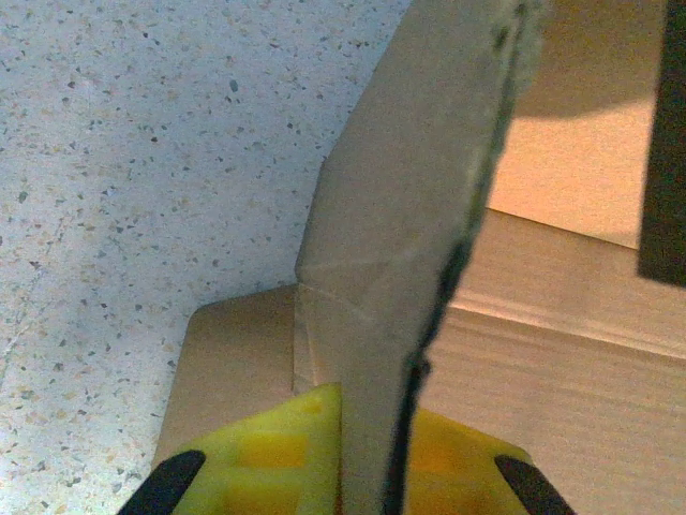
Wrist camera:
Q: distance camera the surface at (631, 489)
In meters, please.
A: around 0.207 m
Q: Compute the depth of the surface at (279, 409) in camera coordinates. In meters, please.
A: around 0.078 m
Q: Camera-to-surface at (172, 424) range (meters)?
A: around 0.165 m
